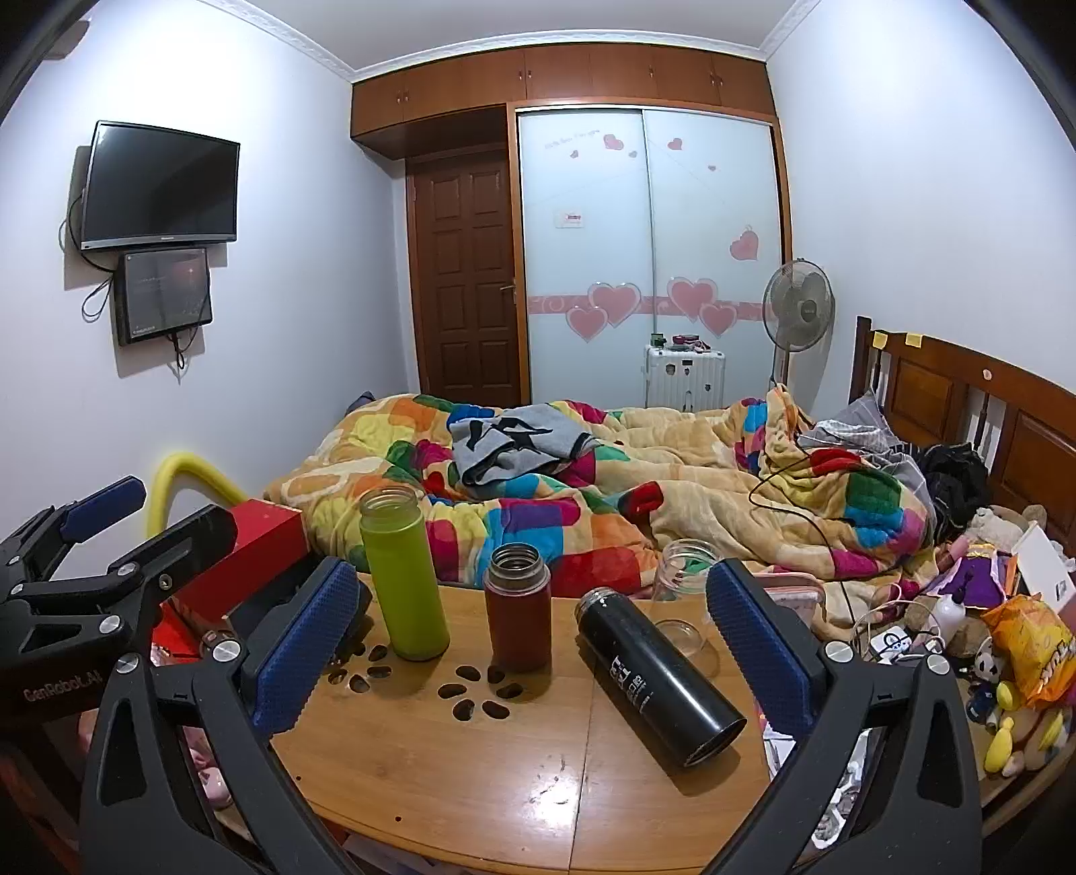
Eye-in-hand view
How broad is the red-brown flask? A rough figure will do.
6 centimetres.
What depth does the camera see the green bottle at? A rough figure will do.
34 centimetres.
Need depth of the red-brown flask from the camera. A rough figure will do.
34 centimetres.
